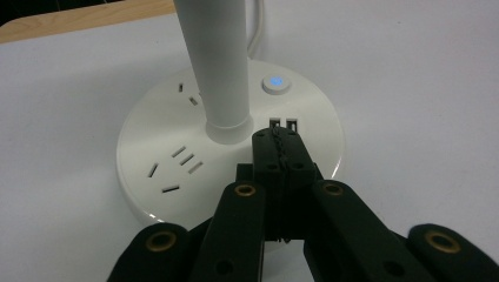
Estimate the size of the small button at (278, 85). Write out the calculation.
Real span ≈ 1.5 cm
Opposite edges: (263, 85), (290, 85)
Span in pixels = 290 − 263 = 27 px
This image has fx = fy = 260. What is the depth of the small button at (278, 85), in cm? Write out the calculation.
Distance from the camera = focal length × real span ÷ span in pixels = 260 × 1.5 ÷ 27 = 14.4 cm
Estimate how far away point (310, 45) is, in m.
0.222
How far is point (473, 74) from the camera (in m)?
0.194
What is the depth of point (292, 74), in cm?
15.4
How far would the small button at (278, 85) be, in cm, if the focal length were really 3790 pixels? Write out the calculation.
Distance from the camera = focal length × real span ÷ span in pixels = 3790 × 1.5 ÷ 27 = 210.6 cm
